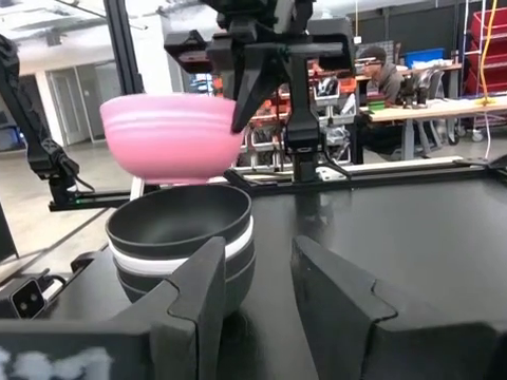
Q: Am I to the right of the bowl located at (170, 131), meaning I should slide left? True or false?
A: True.
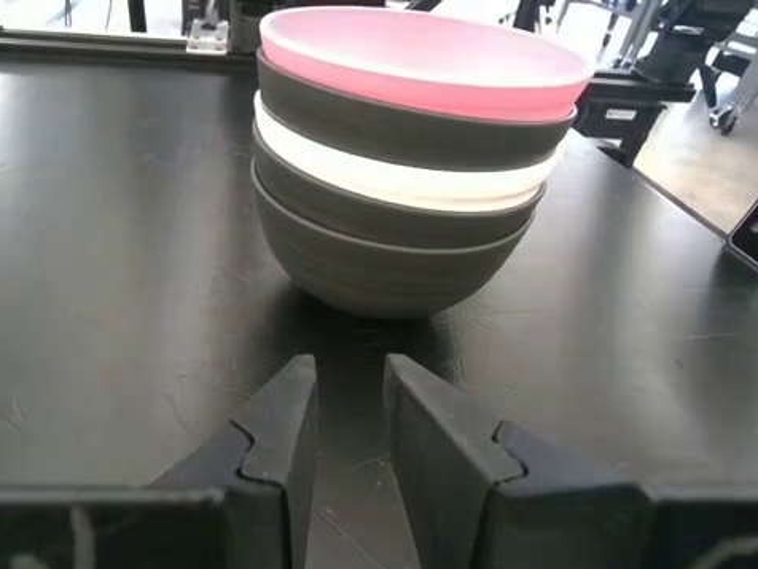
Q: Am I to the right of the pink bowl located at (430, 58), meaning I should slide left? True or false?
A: False.
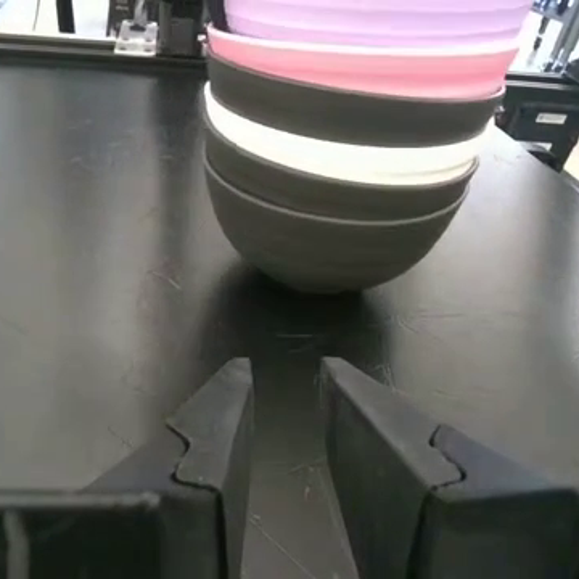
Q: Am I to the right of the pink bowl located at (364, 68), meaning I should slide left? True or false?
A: False.
